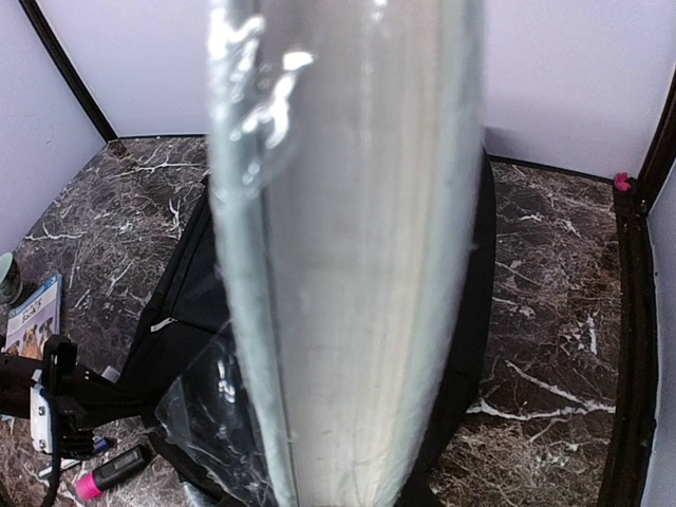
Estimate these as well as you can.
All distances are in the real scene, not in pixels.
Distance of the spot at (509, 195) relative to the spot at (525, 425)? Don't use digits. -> Twenty-seven centimetres.
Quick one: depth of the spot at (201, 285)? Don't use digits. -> Thirty-eight centimetres.
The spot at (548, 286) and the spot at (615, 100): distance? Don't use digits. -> Twenty-six centimetres.
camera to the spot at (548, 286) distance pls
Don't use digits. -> Thirty-two centimetres.
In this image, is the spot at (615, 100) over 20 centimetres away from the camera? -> Yes.
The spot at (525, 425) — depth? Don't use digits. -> Twenty-five centimetres.
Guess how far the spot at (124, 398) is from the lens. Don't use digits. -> Twenty-eight centimetres.
